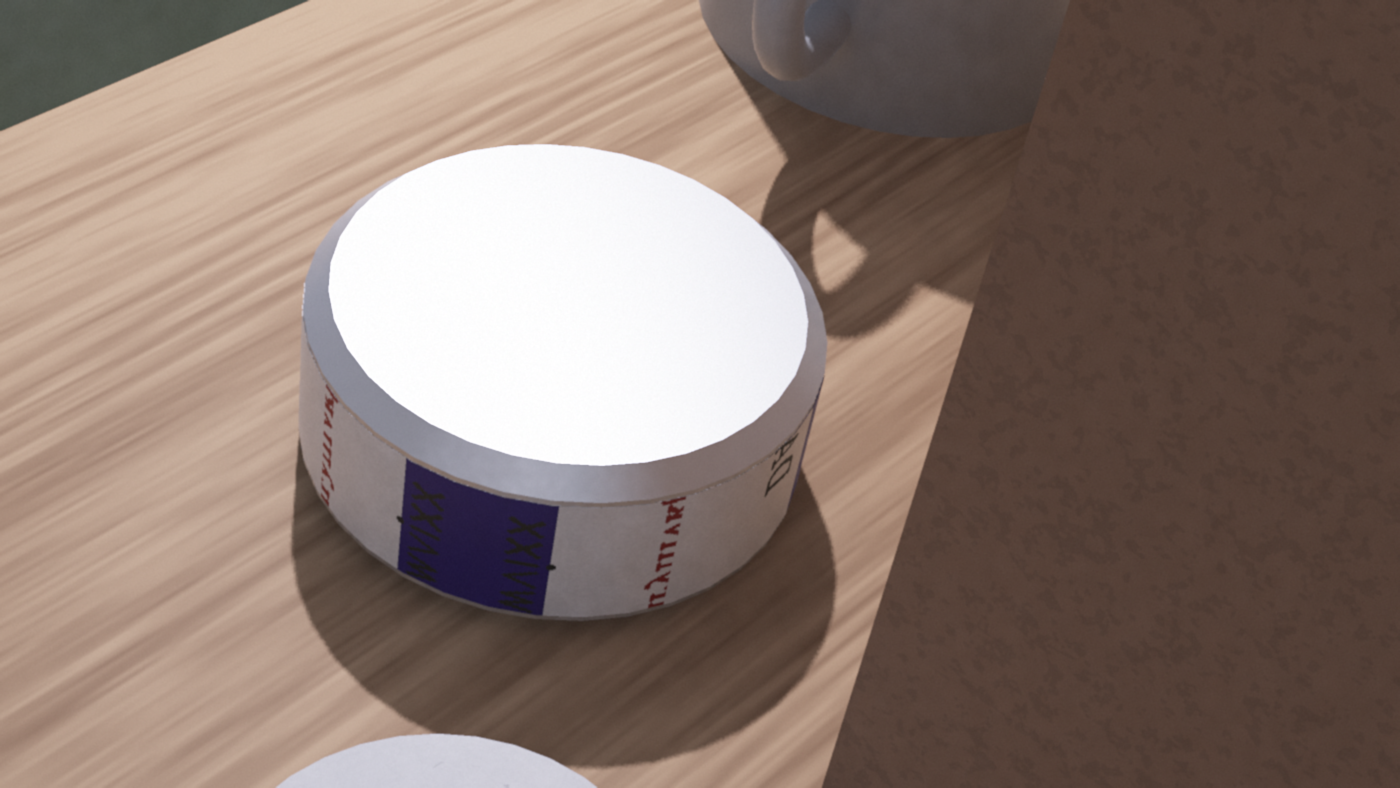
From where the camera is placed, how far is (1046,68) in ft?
1.49

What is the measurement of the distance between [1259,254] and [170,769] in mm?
179

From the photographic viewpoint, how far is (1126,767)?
259 millimetres

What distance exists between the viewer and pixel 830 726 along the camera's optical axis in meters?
0.34

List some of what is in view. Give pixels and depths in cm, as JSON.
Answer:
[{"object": "can", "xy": [556, 381], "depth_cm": 33.3}]

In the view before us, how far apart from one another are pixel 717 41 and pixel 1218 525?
258 mm

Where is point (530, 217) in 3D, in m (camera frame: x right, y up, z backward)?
(-0.028, 0.029, -0.361)

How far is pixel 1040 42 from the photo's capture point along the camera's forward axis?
44.7cm

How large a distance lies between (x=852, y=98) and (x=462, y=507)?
162 millimetres

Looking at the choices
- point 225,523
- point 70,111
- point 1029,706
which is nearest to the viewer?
point 1029,706

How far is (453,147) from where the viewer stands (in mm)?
428

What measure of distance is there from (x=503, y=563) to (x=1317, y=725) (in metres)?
0.14

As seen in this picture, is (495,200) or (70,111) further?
(70,111)

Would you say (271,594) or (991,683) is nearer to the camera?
(991,683)

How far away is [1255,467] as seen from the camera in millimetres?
225

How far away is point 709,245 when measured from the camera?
1.189ft

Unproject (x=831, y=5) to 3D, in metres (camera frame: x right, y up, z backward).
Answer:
(0.026, 0.078, -0.436)

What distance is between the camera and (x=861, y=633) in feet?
1.16
